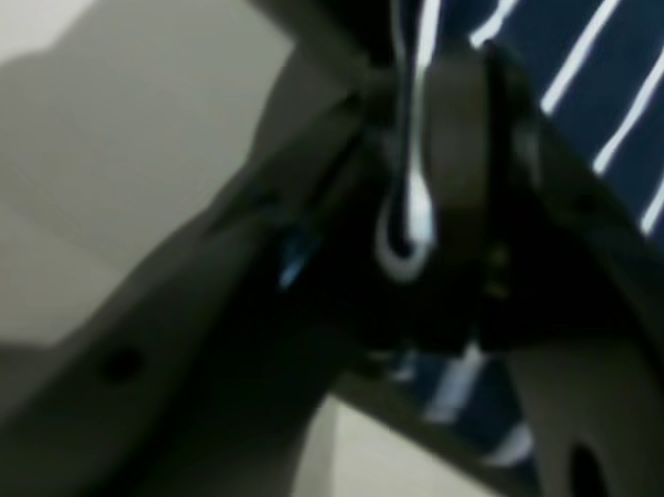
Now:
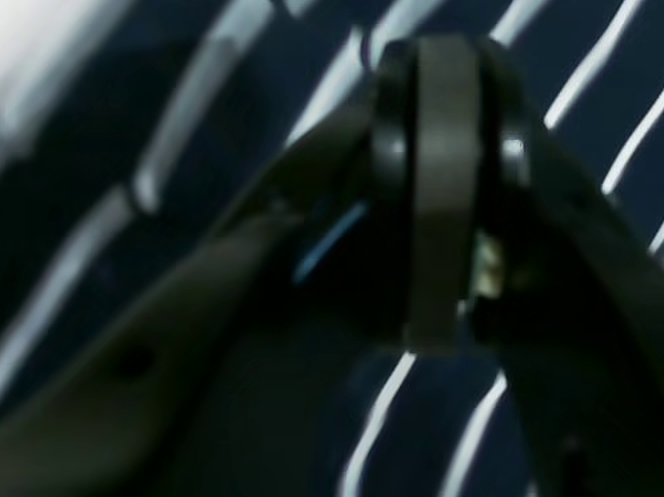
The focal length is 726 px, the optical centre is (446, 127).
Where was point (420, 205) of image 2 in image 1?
moved
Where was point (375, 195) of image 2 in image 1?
on the gripper
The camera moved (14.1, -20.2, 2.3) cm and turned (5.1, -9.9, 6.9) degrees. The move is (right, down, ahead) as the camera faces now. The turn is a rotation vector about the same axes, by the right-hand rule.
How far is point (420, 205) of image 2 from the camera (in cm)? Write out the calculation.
In image 1: it moved, so can't triangulate
Depth ≈ 9.4 cm
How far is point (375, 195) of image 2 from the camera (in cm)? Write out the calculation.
In image 1: it moves with the camera, so can't triangulate
Depth ≈ 9.3 cm
